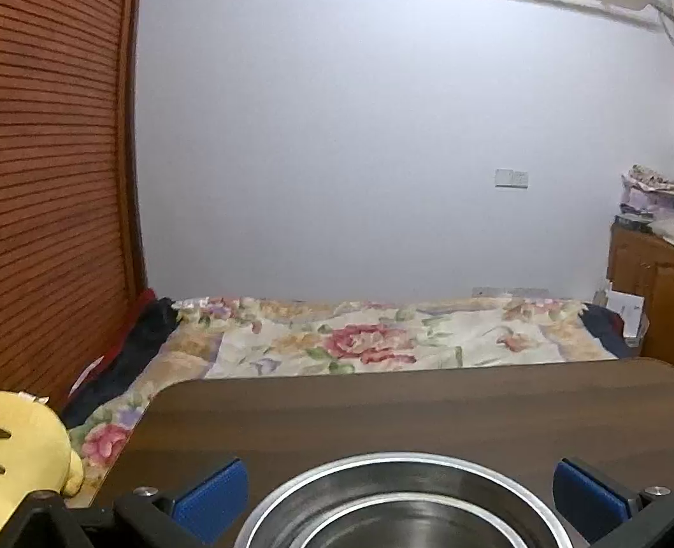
Q1. Tell me the distance from the camera to the point at 464,23. I need it in metres. No need to be exact. Number only.
A1. 2.0

Q2. Tell me the distance from the camera to the point at 587,69. I need it in metres. No need to be exact. Number only.
A2. 2.0

Q3. Tell me the distance from the camera to the point at 114,71. I need it in metres. No need to be exact. Number only.
A3. 1.2

Q4. Tell me the distance from the camera to the point at 169,273. I need it in metres. No need to be exact. Number only.
A4. 2.4

Q5. Tell me the distance from the camera to the point at 99,162. I need it in metres. No need to be exact. Number only.
A5. 1.2

